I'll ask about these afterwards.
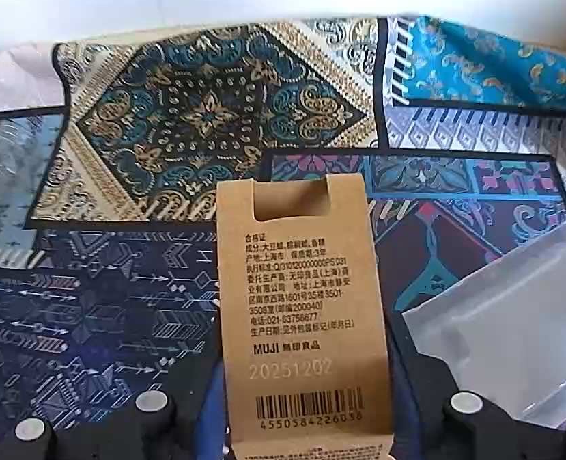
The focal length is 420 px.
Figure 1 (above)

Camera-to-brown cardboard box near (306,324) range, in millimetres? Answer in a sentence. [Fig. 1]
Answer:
From where the picture was taken, the brown cardboard box near (306,324) is about 93 millimetres away.
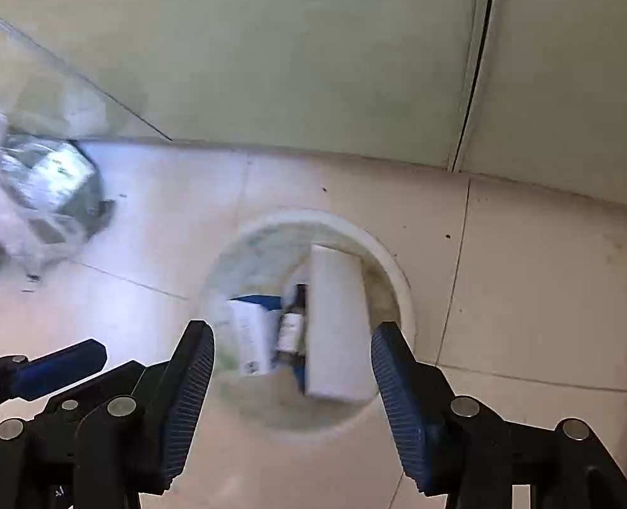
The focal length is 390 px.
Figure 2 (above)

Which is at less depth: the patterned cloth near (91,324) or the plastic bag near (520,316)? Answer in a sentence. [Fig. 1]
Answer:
When the patterned cloth near (91,324) and the plastic bag near (520,316) are compared by distance to the camera, the closer is the plastic bag.
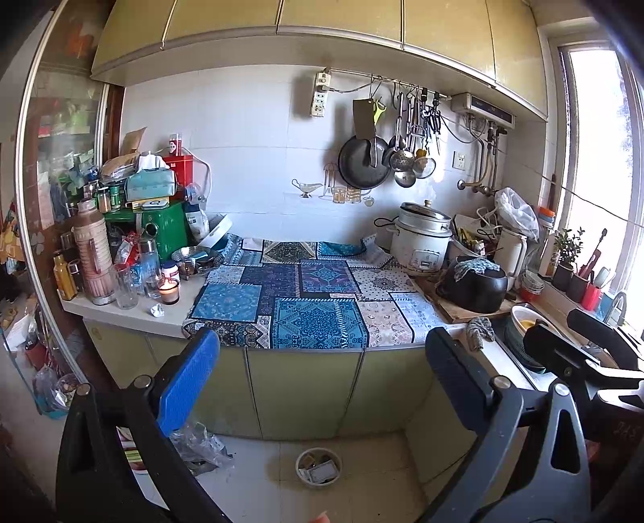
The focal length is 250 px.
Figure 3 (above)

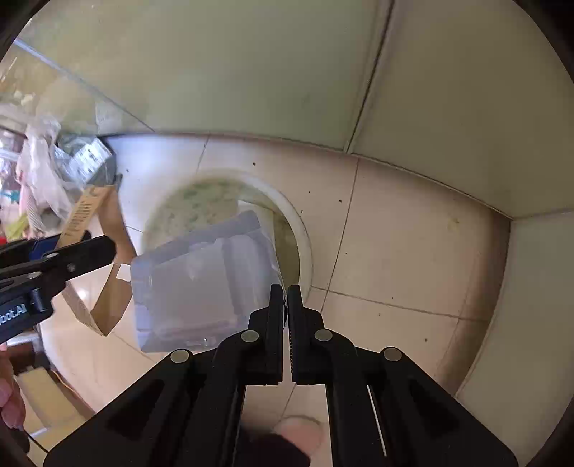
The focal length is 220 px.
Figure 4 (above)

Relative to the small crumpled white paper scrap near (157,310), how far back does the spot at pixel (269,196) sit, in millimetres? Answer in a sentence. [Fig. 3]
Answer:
How much farther the spot at pixel (269,196) is than the small crumpled white paper scrap near (157,310) from the camera: 432 millimetres.
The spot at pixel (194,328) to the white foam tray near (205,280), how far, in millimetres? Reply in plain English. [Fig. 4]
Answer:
Straight-line distance, the spot at pixel (194,328) to the white foam tray near (205,280): 29 millimetres.
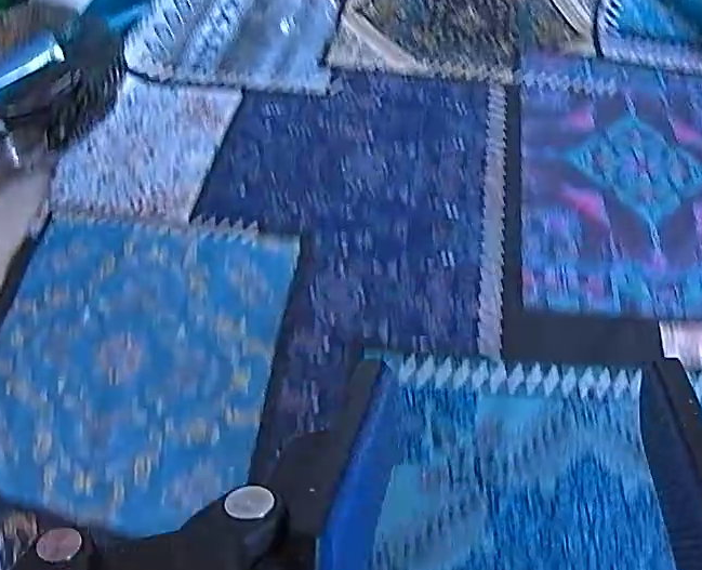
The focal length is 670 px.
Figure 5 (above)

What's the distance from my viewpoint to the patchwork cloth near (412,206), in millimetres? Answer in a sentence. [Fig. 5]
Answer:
Along the camera's viewing axis, the patchwork cloth near (412,206) is 432 millimetres out.
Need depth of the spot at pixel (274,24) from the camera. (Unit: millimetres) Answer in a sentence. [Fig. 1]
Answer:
The estimated depth of the spot at pixel (274,24) from the camera is 248 millimetres.
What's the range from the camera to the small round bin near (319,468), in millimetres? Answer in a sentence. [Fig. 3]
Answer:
The estimated depth of the small round bin near (319,468) from the camera is 706 millimetres.
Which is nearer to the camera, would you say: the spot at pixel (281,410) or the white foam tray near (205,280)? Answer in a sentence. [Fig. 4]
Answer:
Comparing the spot at pixel (281,410) and the white foam tray near (205,280), the smaller distance from the camera belongs to the white foam tray near (205,280).
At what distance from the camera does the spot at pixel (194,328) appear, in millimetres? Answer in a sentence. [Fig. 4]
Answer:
The spot at pixel (194,328) is at a depth of 115 millimetres.
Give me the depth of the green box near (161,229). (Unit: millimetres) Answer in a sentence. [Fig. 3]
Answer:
The green box near (161,229) appears at a camera distance of 699 millimetres.
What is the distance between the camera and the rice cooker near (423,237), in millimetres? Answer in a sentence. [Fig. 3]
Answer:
Seen from the camera, the rice cooker near (423,237) lies at a depth of 875 millimetres.
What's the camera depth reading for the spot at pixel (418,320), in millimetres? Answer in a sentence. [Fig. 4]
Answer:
From where the picture was taken, the spot at pixel (418,320) is about 249 millimetres away.
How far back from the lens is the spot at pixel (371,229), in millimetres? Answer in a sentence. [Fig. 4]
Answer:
The camera sees the spot at pixel (371,229) at a depth of 268 millimetres.
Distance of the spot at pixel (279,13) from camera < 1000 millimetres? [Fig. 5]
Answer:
Yes.
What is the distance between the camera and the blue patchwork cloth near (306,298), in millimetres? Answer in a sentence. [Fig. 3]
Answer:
As far as I can tell, the blue patchwork cloth near (306,298) is 762 millimetres from the camera.
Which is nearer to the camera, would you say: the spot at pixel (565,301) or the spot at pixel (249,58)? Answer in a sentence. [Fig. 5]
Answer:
Between the spot at pixel (565,301) and the spot at pixel (249,58), the one that comes first in depth is the spot at pixel (565,301).
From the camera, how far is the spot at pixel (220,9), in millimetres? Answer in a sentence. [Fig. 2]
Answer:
The spot at pixel (220,9) appears at a camera distance of 150 millimetres.
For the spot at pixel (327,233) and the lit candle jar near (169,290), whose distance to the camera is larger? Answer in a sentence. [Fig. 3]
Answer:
For the spot at pixel (327,233) versus the lit candle jar near (169,290), the deeper object is the spot at pixel (327,233).
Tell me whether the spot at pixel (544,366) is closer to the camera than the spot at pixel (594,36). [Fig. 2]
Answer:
No.
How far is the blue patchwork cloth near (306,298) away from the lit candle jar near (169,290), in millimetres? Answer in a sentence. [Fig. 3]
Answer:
The distance separating the blue patchwork cloth near (306,298) and the lit candle jar near (169,290) is roughly 423 millimetres.
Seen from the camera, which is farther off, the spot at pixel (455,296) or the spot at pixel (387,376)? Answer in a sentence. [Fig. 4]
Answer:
Comparing the spot at pixel (387,376) and the spot at pixel (455,296), the more distant object is the spot at pixel (455,296).
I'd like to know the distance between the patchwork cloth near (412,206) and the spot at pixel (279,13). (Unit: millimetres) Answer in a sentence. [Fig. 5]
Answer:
The real-world distance between the patchwork cloth near (412,206) and the spot at pixel (279,13) is approximately 252 millimetres.
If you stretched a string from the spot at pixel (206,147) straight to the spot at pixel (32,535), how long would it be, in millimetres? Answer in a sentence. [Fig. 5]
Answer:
The actual distance between the spot at pixel (206,147) and the spot at pixel (32,535) is close to 288 millimetres.
